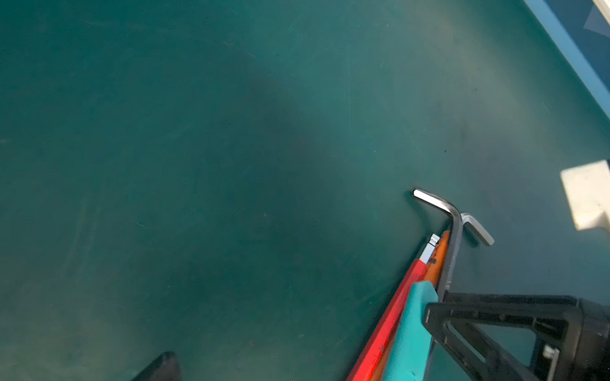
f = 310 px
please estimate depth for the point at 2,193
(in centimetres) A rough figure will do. 15 centimeters
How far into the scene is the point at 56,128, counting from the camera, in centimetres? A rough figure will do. 16 centimeters
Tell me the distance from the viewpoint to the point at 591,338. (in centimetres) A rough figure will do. 12 centimeters
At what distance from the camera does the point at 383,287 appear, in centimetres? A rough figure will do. 21 centimeters
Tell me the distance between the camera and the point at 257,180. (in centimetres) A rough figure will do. 19 centimeters
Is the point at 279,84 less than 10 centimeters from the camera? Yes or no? No
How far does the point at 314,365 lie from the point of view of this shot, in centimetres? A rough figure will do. 18 centimeters
